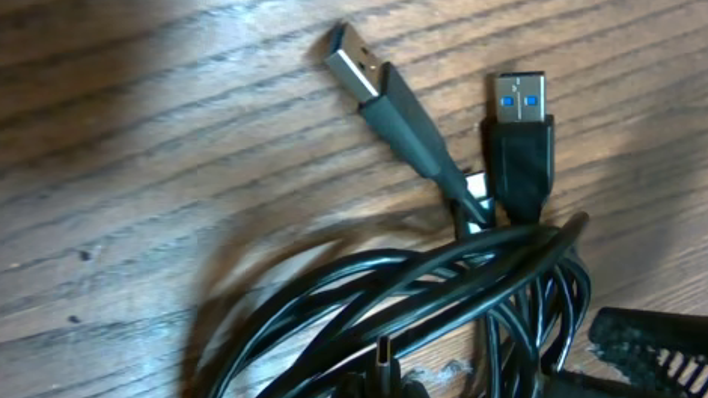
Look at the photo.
<question>Tell me how far into the scene the point at column 240, row 174 sits, measured from the camera. I need it in cm. Roughly is fine.</question>
<answer>11</answer>
<question>How far apart are the point at column 85, row 165 and the point at column 186, row 208 in real space, point to point (cm)? Roughly is fine.</question>
<answer>2</answer>
<question>Say the depth of the point at column 330, row 162. I need it in cm. Roughly is fine.</question>
<answer>12</answer>
<question>Please report the distance between the lens and the point at column 85, row 165. I need it in cm. Roughly is fine.</question>
<answer>10</answer>
